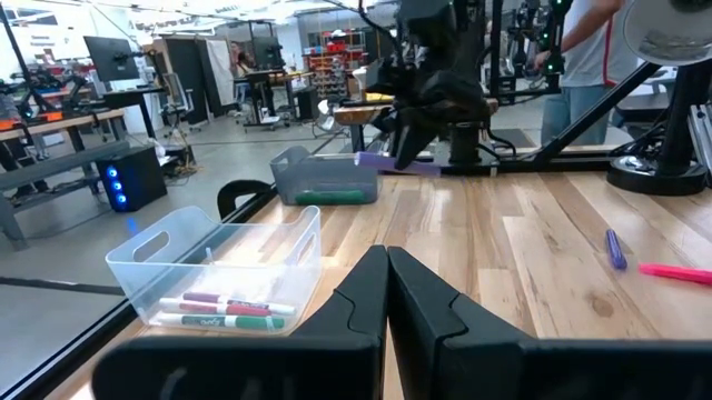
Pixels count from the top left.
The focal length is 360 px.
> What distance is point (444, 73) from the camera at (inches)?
Roughly 16.2in from the viewpoint.
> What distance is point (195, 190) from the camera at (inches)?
Roughly 127.4in from the viewpoint.
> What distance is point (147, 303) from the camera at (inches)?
Roughly 14.1in from the viewpoint.
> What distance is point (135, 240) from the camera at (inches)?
Roughly 15.0in from the viewpoint.
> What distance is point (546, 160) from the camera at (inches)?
Roughly 28.1in from the viewpoint.
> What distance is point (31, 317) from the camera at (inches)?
Roughly 67.4in from the viewpoint.
